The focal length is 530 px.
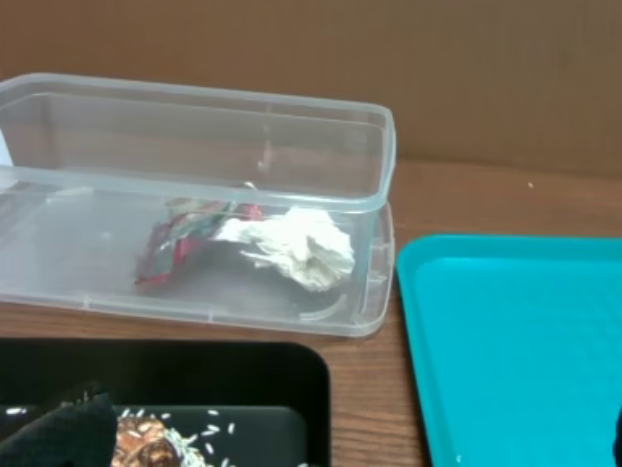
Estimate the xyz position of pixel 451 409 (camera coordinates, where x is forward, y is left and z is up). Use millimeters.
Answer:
(295, -81, -101)

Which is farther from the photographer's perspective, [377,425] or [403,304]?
[403,304]

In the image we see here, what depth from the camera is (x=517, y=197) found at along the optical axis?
20.79 inches

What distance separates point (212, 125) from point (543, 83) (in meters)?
0.35

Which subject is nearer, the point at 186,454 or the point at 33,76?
the point at 186,454

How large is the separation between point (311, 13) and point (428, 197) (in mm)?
227

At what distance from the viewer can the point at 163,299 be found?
353mm

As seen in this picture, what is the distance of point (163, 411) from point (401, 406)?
13.1 cm

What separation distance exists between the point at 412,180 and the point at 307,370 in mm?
321

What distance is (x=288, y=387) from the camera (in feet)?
0.95

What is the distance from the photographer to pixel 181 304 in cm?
35.2

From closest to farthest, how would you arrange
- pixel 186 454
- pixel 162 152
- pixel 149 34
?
pixel 186 454, pixel 162 152, pixel 149 34

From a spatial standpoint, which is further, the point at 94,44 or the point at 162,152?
the point at 94,44

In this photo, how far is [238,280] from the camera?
0.33 m

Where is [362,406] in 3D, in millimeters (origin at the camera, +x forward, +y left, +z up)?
(300, -30, -99)

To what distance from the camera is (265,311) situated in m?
0.35

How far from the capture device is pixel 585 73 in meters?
0.53

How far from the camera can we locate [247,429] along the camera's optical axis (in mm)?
284

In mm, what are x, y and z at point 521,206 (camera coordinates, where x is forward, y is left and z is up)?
(511, -212, 28)

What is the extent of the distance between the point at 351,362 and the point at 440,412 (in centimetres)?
6.4

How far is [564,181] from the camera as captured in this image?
22.13 inches

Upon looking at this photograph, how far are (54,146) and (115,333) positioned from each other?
23.7cm

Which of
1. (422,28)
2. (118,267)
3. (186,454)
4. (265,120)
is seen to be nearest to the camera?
(186,454)
